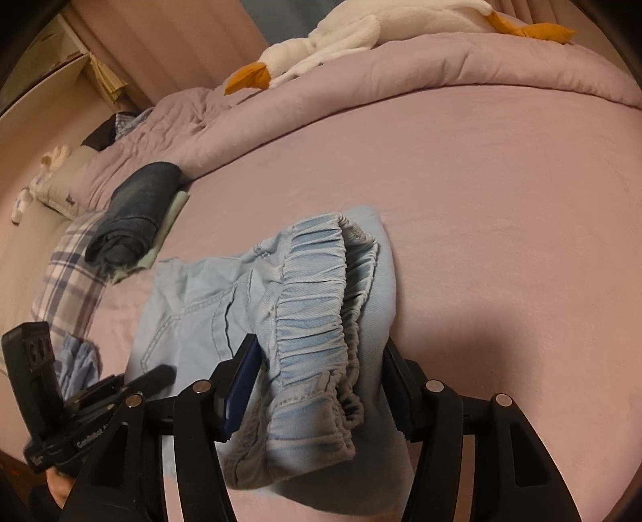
[request] Point to the elastic waistband, then give the depth in millimetres. Not visible? Then just say NOT_FOUND.
[reply] 313,289, 112 mm
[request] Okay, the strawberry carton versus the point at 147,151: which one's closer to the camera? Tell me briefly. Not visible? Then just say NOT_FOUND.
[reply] NOT_FOUND
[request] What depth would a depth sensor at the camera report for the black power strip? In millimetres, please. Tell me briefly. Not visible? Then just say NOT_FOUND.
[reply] NOT_FOUND
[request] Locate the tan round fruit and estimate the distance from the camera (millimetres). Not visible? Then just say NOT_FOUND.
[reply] NOT_FOUND
